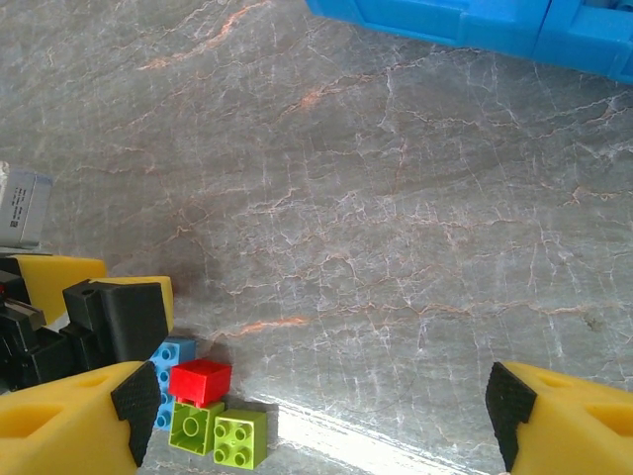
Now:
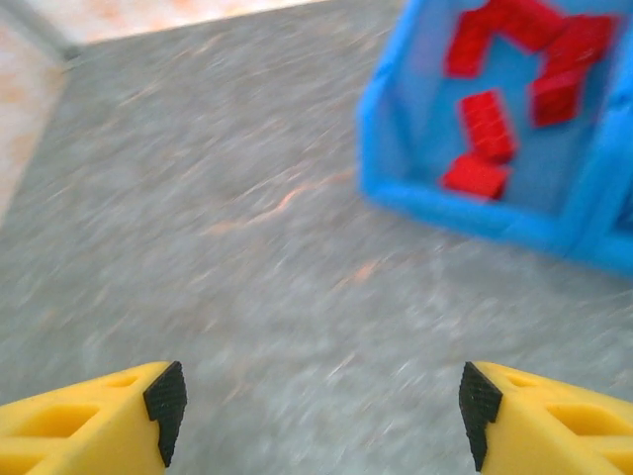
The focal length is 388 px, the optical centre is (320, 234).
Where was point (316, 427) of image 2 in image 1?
[256, 260]
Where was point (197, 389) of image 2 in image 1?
[141, 231]
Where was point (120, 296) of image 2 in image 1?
[60, 144]
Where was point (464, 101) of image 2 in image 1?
out of view
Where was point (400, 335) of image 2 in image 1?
[345, 164]
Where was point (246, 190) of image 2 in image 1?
[186, 16]
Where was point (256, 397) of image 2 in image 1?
[199, 235]
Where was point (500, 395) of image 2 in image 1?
on the gripper
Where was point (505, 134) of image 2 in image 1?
out of view
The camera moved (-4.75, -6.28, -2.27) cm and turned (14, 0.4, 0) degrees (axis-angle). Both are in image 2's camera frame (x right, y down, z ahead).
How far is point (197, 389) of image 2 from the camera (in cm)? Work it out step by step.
Same point in image 1: (141, 231)
Lens distortion: small
With the camera's turn undone = (141, 231) rotated by (-14, -0.4, 0) degrees = (132, 328)
Shift in x = 132 − 197 = -65 px
Pixels from centre = 132 − 320 = -188 px
Depth = (focal length × move right − pixels from centre × move ahead) / shift = (388 × (-4.75) − (-188) × (-2.27)) / (-65) = (-1843 − 426.76) / (-65) = -2269.76 / (-65) = 34.9 cm
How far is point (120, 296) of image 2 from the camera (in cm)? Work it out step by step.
Same point in image 1: (60, 144)
Lens distortion: small
With the camera's turn undone = (60, 144) rotated by (-14, -0.4, 0) degrees = (63, 240)
Shift in x = 63 − 120 = -57 px
Pixels from centre = 63 − 320 = -257 px
Depth = (focal length × move right − pixels from centre × move ahead) / shift = (388 × (-4.75) − (-257) × (-2.27)) / (-57) = (-1843 − 583.39) / (-57) = -2426.39 / (-57) = 42.6 cm
